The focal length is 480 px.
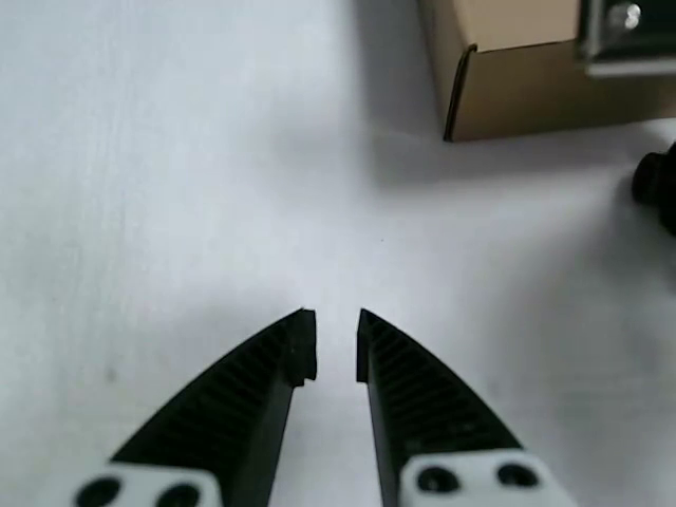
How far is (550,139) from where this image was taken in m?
0.18

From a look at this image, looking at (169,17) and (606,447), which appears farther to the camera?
(169,17)

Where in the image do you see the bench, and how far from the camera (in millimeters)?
[158,158], 198 millimeters

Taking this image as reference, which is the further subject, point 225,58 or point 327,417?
point 225,58

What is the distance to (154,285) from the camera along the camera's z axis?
17.8 cm

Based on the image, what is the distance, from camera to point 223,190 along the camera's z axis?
190 mm

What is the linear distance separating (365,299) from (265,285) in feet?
0.12

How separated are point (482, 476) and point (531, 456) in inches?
0.43

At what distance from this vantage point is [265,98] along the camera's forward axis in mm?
204

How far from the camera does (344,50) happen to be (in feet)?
0.69

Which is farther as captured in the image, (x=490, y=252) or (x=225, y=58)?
(x=225, y=58)

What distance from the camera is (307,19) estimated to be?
218 mm

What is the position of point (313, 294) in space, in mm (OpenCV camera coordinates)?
(-9, 15, 171)

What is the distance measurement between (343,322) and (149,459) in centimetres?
9.2

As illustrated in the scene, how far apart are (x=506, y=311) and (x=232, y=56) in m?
0.16

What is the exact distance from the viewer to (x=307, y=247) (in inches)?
7.00

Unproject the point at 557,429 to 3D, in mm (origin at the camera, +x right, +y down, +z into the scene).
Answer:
(68, 55, 149)

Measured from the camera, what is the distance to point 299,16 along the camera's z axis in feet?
0.72
